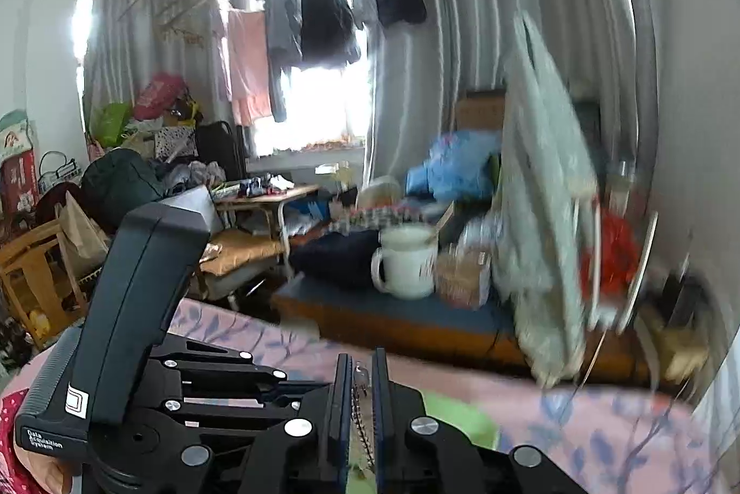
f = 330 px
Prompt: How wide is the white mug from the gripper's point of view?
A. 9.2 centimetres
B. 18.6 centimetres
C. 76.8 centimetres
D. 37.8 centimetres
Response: A

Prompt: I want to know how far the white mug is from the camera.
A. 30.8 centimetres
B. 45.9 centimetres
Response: B

